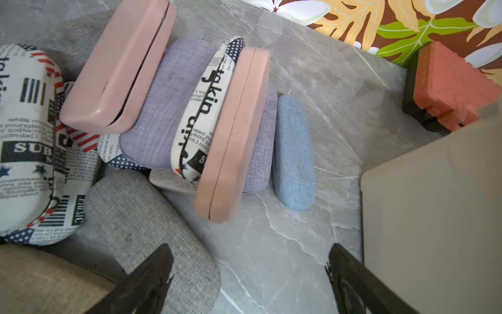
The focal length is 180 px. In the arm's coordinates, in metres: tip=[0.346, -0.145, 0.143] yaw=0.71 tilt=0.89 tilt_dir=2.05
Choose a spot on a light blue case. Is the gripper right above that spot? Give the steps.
Light blue case: pixel (295, 152)
Going straight down, the gripper lands at: (220, 241)
Gap right in the picture ≈ 0.089 m
Gap up in the picture ≈ 0.104 m
Picture right, in the arm's axes = (cos(yaw), sin(yaw)) = (cos(0.71), sin(0.71)) = (0.758, 0.652)
Picture up, in the arm's axes = (-sin(yaw), cos(yaw)) = (-0.652, 0.758)
Move = gap right · picture right + gap up · picture up = 0.089 · (0.758, 0.652) + 0.104 · (-0.652, 0.758) = (0.000, 0.137) m
New position = tip + move = (0.346, -0.145) + (0.000, 0.137) = (0.346, -0.008) m
Length of the move = √(0.000² + 0.137²) = 0.137 m
Lined up (within 0.02 m)? 0.137 ≥ 0.02, so no
